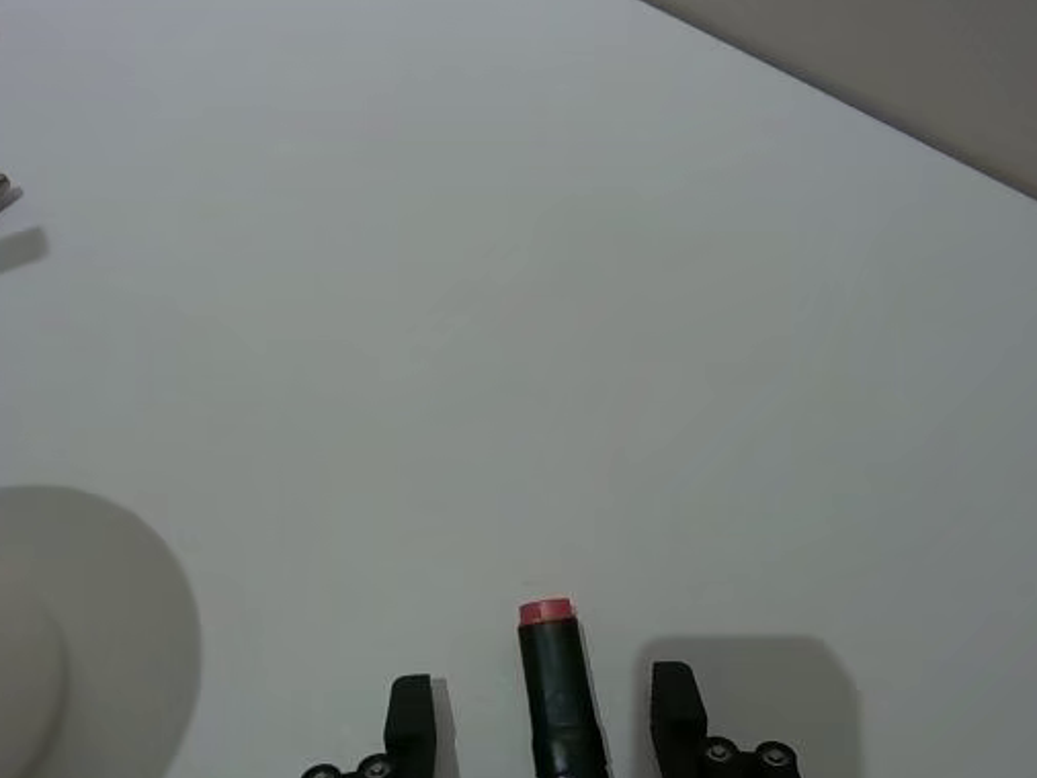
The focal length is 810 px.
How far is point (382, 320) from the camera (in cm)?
22.9
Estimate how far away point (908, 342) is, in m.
0.222
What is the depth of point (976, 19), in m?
0.208
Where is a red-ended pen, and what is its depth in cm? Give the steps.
Position in the image: (562, 748)
Edges: (532, 739), (601, 730)
Apparent size = sqrt((601 - 532)**2 + (739 - 730)**2) = 70 px
True size ~ 1.5 cm
Depth = focal length * true size / apparent size = 810 * 1.5 / 70 = 17.4 cm
